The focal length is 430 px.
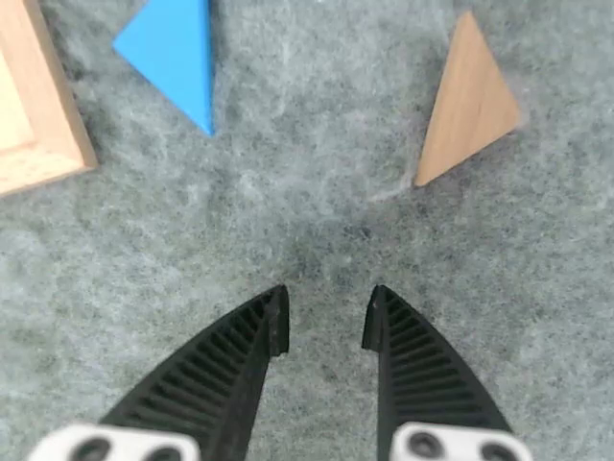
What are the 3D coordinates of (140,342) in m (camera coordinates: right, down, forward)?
(-0.050, 0.035, 0.134)

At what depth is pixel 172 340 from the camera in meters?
0.135

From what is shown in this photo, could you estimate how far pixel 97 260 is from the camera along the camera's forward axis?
0.425ft

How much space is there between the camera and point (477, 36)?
0.390ft

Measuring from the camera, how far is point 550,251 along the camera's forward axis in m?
0.141

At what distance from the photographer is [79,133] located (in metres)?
0.122

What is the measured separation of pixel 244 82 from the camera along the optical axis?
125 mm

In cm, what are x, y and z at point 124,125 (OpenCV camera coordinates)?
(-5.1, -2.9, 12.5)

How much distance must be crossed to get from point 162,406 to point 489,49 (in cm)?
12.8

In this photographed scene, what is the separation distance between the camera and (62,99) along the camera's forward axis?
0.391ft

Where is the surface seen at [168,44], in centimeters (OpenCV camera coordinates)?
(-3.6, -4.8, 11.6)

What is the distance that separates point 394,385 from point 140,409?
1.87 inches

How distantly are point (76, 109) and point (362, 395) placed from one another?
0.400 ft

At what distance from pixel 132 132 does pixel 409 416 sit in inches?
4.04

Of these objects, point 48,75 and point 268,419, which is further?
point 268,419

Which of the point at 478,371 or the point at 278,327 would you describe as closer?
the point at 278,327

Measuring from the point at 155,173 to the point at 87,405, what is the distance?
0.075 meters

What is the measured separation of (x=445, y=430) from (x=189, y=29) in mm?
110

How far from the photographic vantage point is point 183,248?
131 mm

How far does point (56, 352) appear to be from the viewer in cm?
13.2
